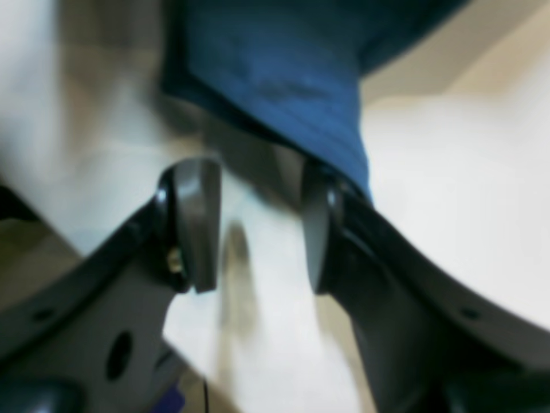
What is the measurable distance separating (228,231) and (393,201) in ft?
0.23

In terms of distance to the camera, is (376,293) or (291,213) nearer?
(376,293)

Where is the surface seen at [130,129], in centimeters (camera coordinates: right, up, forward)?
(-7.0, 3.7, 14.8)

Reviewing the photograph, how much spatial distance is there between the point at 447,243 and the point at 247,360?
9.4 centimetres

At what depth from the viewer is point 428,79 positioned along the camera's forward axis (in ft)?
0.40

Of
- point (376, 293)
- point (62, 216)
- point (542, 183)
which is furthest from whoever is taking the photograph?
point (62, 216)

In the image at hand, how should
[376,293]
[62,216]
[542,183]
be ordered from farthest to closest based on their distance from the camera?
[62,216], [542,183], [376,293]

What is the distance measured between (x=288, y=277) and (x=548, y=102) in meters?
0.11

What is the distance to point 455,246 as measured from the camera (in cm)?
12.0

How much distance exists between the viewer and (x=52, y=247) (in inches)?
44.09

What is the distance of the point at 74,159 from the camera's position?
0.505 ft

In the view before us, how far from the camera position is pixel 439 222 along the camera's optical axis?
12.0 cm

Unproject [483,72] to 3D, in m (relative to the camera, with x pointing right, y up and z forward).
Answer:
(0.075, 0.048, 0.117)

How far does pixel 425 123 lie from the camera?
0.396 ft

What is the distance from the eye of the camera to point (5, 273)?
116.6 centimetres

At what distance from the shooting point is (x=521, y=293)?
11.7cm

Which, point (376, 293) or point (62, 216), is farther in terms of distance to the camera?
point (62, 216)

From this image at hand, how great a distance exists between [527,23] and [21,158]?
0.770 feet

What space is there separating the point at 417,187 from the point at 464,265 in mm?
33

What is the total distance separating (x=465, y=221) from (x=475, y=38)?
0.07 metres

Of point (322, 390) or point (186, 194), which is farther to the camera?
point (322, 390)

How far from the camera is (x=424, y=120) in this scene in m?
0.12

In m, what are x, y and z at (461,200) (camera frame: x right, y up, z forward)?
(0.068, 0.002, 0.119)
